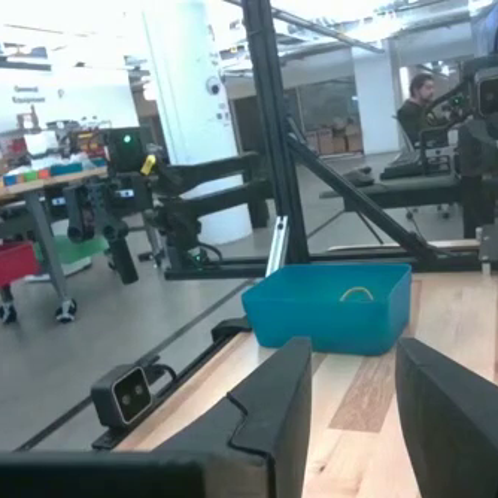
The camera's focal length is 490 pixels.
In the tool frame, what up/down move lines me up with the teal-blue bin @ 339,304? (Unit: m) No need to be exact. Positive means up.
-0.16
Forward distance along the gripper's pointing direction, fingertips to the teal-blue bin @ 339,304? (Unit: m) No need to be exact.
0.38
